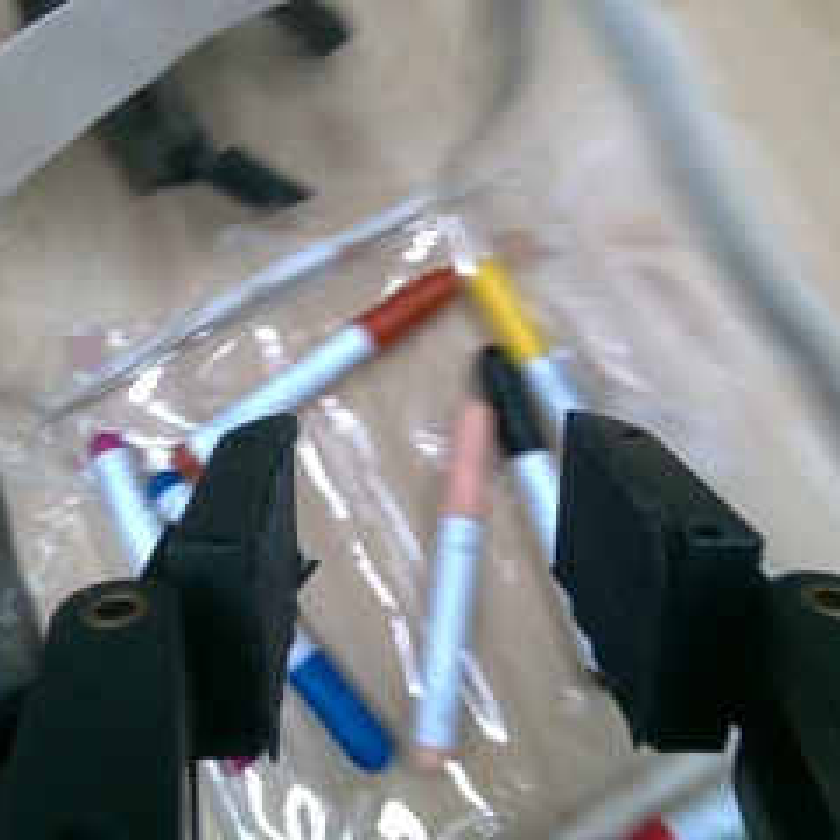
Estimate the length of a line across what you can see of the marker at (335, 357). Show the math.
Actual size ~ 13.6 cm
Edges: (175, 465), (457, 276)
Apparent size = sqrt((457 - 175)**2 + (465 - 276)**2) = 339 px
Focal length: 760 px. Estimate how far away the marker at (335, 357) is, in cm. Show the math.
Depth = focal length * actual size / apparent size = 760 * 13.6 / 339 = 30.5 cm
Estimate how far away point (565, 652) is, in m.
0.282
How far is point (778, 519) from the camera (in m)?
0.293
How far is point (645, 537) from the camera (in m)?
0.076
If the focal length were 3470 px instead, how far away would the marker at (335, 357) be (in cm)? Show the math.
Depth = focal length * actual size / apparent size = 3470 * 13.6 / 339 = 139.2 cm
